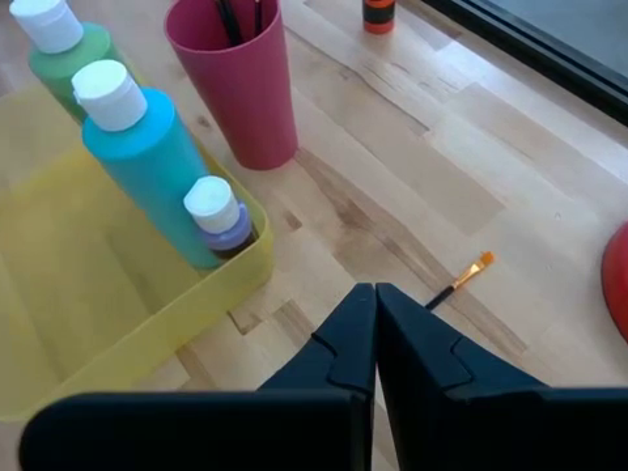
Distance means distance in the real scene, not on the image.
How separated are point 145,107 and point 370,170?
0.196 metres

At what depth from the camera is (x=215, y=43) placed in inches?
12.31

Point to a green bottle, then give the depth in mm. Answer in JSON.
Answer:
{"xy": [56, 59], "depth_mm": 251}

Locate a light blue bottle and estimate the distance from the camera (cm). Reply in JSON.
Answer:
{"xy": [140, 138], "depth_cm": 21.5}

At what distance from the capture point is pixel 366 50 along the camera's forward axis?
0.432m

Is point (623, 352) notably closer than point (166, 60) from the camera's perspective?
Yes

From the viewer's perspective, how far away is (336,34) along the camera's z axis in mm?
450

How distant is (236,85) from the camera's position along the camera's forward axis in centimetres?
28.0

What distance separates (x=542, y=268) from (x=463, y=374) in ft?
0.909

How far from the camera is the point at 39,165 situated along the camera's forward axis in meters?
0.407

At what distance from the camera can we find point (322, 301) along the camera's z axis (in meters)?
0.310

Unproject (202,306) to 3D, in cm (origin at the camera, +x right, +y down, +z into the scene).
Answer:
(-7.1, 4.6, 27.9)

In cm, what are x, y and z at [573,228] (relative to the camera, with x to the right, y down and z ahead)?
(19.7, -0.5, 31.1)

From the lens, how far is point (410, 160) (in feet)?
1.182

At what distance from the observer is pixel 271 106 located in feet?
1.009

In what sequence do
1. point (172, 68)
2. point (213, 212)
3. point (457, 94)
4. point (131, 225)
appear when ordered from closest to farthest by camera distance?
1. point (213, 212)
2. point (131, 225)
3. point (457, 94)
4. point (172, 68)

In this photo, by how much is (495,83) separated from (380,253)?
0.209 metres

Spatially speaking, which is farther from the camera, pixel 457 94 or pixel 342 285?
pixel 457 94

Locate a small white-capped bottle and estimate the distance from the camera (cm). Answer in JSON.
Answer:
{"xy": [216, 215], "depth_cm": 23.5}

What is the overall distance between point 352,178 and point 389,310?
278 millimetres
